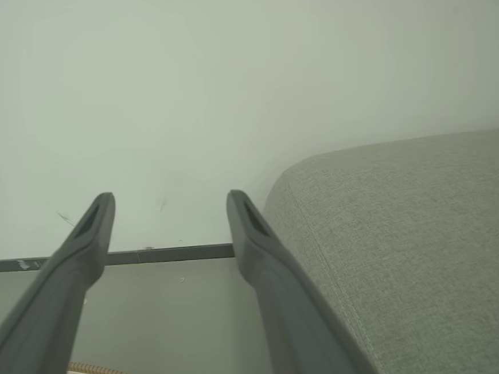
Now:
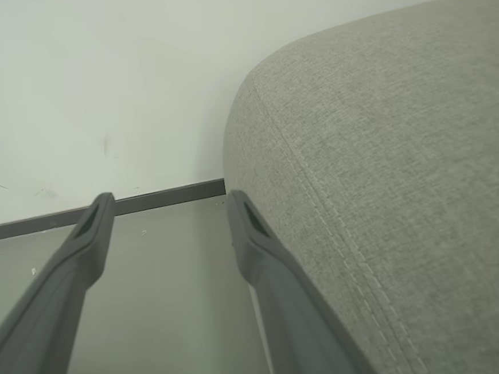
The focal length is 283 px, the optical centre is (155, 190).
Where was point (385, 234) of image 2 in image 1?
[359, 285]
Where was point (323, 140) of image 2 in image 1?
[331, 229]
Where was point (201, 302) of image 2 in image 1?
[230, 344]
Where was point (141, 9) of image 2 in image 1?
[210, 117]
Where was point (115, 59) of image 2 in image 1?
[184, 145]
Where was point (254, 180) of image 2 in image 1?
[287, 247]
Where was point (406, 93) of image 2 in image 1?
[379, 209]
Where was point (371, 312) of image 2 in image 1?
[350, 323]
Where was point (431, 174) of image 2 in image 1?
[385, 256]
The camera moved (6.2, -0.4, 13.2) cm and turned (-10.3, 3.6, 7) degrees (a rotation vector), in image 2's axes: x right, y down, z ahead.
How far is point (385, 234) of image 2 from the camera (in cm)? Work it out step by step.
Match in image 1: (359, 285)
Lens distortion: small
With the camera's turn undone = (359, 285) rotated by (10.3, -3.6, -7) degrees = (333, 206)
Parallax in x = 333 − 385 = -52 px
Pixels from centre = 333 − 155 = 178 px
Depth = (focal length × move right − pixels from centre × move ahead) / parallax = (283 × 6.2 − 178 × 13.2) / (-52) = (1754.6 − 2349.6) / (-52) = -595 / (-52) = 11.4 cm
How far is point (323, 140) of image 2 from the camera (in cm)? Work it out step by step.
Match in image 1: (331, 229)
Lens distortion: small
With the camera's turn undone = (331, 229) rotated by (10.3, -3.6, -7) degrees = (307, 158)
Parallax in y = 158 − 140 = 18 px
Pixels from centre = 158 − 190 = -32 px
Depth = (focal length × move down − pixels from centre × move ahead) / parallax = (283 × (-0.4) − (-32) × 13.2) / 18 = (-113.2 − (-422.4)) / 18 = 309.2 / 18 = 17.2 cm
